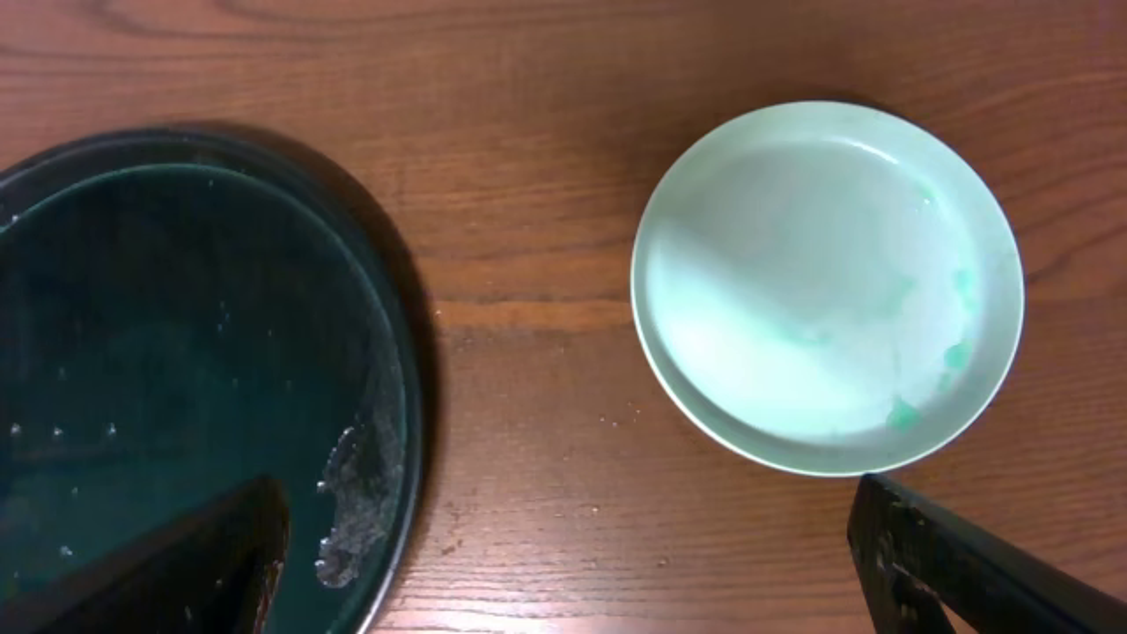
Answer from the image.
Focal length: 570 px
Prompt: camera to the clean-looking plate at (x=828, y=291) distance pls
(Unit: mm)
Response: About 299mm

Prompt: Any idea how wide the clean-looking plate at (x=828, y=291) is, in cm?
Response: About 18.9cm

